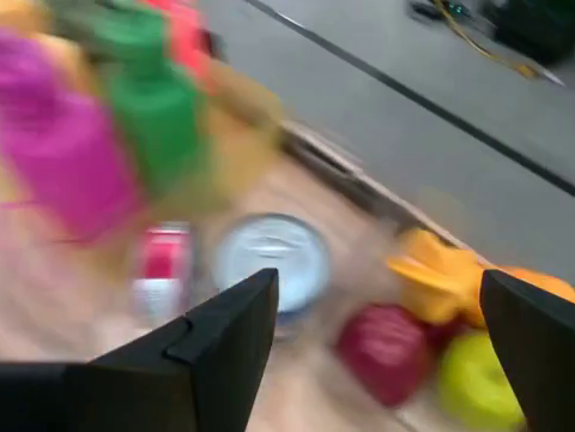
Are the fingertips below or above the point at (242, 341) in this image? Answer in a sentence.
The fingertips appear above the point at (242, 341) in the image.
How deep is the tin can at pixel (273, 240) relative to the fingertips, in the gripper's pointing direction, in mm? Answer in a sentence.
The fingertips would draw level with the tin can at pixel (273, 240) after a forward move of 188mm.
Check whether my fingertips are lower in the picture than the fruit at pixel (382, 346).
No.
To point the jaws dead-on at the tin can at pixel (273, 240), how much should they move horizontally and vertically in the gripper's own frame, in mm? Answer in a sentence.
In the gripper frame, pointing the fingers straight at the tin can at pixel (273, 240) calls for a shift of 67mm to the left and 70mm down.
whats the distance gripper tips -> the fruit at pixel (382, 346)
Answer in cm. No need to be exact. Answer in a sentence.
The fruit at pixel (382, 346) sits 17cm from the gripper's fingertips.
